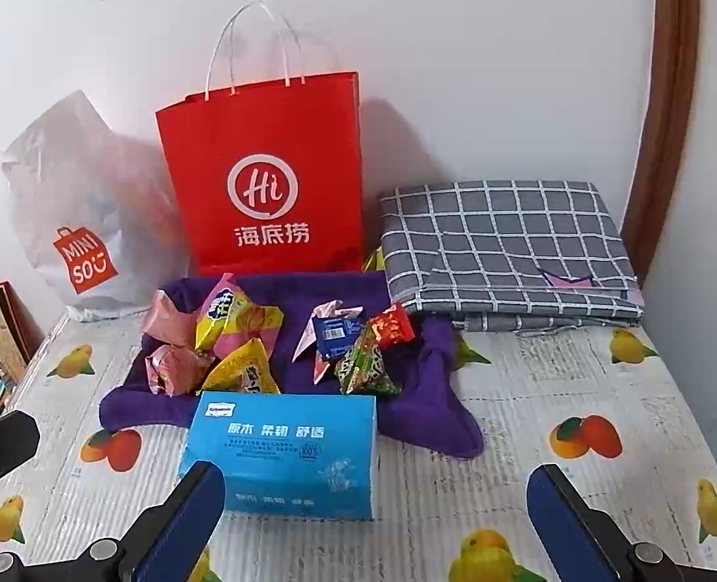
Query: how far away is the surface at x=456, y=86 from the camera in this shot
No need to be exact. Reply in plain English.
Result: It's about 19 inches away.
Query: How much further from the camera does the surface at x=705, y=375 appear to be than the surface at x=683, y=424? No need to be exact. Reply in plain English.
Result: 5 inches.
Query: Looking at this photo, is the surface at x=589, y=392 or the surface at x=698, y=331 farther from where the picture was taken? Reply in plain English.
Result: The surface at x=698, y=331 is further away.
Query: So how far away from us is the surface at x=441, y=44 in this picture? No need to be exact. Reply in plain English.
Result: Looks like 18 inches.
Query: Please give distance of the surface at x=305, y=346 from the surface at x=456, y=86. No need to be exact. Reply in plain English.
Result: Looks like 15 inches.
